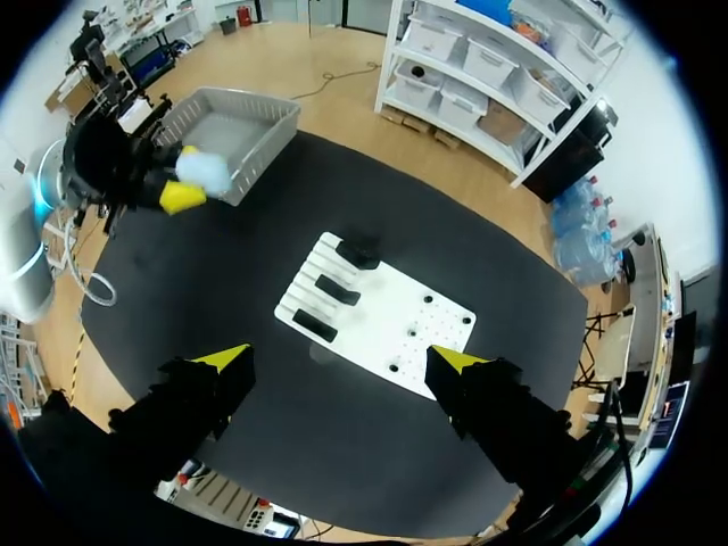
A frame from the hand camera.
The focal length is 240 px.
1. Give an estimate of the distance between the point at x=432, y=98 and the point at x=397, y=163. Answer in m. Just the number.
0.57
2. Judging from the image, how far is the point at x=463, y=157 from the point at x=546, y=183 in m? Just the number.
0.69
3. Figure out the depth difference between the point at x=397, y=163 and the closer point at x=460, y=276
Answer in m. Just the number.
1.00
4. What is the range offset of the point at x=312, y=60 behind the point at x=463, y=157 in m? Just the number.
0.29
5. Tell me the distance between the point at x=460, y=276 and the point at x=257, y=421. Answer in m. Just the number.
0.41
